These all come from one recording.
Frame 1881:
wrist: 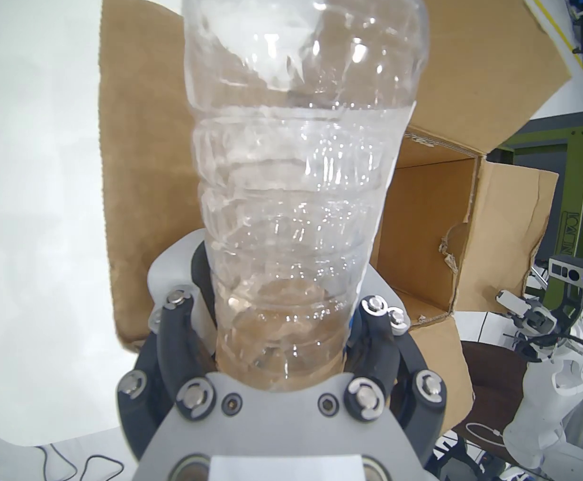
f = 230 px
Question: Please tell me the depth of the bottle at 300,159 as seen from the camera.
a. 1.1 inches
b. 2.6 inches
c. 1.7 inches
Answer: b. 2.6 inches

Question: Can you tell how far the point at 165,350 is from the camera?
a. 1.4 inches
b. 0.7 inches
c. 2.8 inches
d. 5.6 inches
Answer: c. 2.8 inches

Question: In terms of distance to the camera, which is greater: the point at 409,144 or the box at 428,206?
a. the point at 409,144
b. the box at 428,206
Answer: b. the box at 428,206

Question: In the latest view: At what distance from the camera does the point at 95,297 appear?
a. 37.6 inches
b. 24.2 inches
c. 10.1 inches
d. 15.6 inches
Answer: c. 10.1 inches

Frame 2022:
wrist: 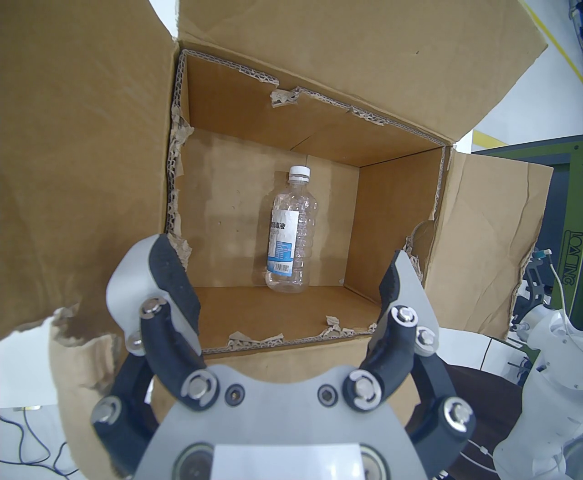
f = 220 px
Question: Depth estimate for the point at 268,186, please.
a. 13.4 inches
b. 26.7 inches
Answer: a. 13.4 inches

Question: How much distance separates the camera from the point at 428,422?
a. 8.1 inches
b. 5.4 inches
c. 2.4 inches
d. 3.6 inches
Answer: c. 2.4 inches

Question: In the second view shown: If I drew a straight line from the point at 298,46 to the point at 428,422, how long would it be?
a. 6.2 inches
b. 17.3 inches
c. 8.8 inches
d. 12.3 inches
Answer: c. 8.8 inches

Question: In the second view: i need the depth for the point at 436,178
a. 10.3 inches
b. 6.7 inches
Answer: a. 10.3 inches

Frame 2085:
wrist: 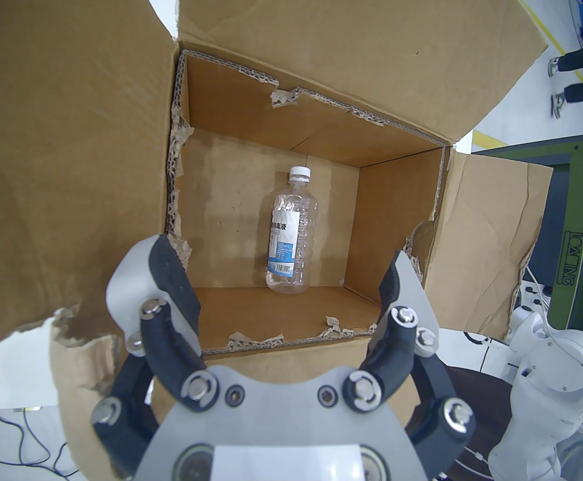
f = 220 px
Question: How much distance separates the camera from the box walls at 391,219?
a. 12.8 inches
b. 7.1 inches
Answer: a. 12.8 inches

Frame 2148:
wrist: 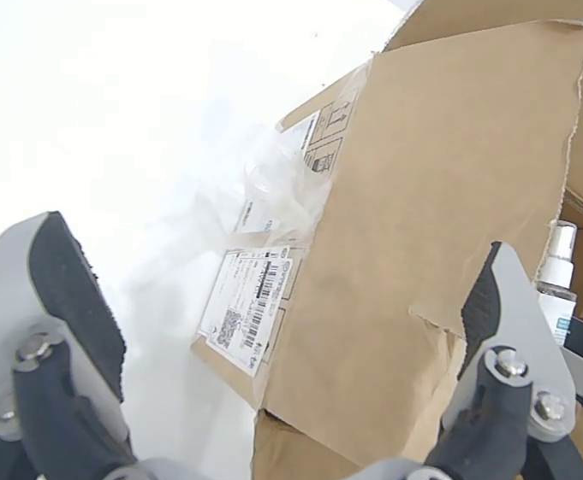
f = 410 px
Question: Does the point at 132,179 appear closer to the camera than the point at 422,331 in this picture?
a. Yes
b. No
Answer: b. No

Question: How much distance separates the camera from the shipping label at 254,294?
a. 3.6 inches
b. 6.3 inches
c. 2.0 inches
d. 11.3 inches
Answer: d. 11.3 inches

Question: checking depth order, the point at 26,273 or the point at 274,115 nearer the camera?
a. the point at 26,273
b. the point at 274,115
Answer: a. the point at 26,273

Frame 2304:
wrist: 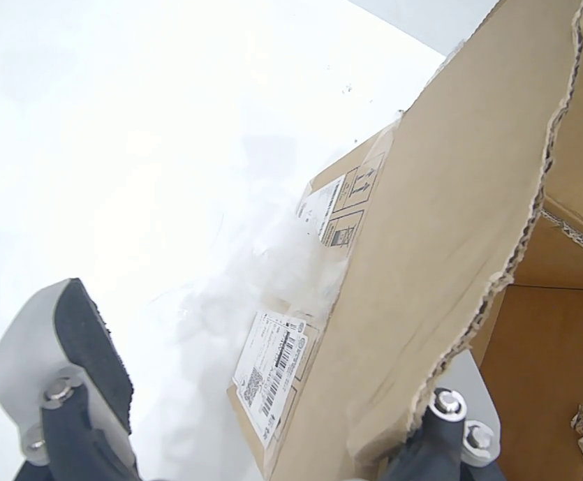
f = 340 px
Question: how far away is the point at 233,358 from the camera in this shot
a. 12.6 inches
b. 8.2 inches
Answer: a. 12.6 inches

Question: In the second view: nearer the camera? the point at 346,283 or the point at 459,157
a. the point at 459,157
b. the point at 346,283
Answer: a. the point at 459,157

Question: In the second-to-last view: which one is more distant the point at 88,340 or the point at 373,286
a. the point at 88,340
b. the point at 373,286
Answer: b. the point at 373,286

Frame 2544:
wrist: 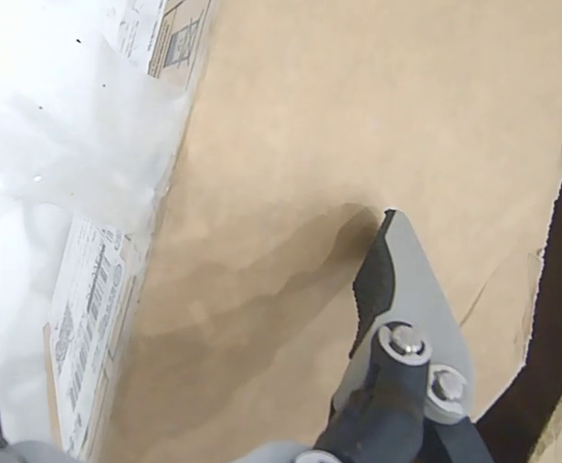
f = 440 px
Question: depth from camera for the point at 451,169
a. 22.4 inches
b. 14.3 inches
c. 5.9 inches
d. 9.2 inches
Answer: c. 5.9 inches

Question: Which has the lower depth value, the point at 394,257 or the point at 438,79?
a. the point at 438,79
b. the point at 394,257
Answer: b. the point at 394,257

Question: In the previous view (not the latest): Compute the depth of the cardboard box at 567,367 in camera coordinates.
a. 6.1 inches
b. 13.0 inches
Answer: b. 13.0 inches

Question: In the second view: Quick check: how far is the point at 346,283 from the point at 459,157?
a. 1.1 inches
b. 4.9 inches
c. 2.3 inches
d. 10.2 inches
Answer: d. 10.2 inches

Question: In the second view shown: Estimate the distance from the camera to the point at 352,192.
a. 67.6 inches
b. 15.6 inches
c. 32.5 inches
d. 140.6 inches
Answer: b. 15.6 inches

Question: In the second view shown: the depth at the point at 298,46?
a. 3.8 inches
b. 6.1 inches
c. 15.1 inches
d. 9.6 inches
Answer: b. 6.1 inches

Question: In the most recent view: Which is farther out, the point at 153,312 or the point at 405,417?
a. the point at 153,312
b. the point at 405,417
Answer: a. the point at 153,312

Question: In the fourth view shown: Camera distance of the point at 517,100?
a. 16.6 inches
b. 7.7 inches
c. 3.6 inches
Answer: b. 7.7 inches

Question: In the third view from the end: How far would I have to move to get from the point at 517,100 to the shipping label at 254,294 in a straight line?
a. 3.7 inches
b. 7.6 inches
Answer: b. 7.6 inches

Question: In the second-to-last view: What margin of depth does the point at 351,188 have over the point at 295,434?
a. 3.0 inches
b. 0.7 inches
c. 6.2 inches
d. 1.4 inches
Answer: a. 3.0 inches

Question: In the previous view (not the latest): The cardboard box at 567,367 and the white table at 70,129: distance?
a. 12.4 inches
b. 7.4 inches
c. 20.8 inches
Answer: c. 20.8 inches

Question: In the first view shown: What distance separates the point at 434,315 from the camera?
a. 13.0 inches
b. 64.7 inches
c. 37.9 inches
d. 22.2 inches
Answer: a. 13.0 inches

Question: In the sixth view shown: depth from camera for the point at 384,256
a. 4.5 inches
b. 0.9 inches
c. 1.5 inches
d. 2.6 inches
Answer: a. 4.5 inches

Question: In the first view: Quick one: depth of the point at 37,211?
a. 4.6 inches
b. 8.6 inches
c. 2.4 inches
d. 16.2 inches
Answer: b. 8.6 inches

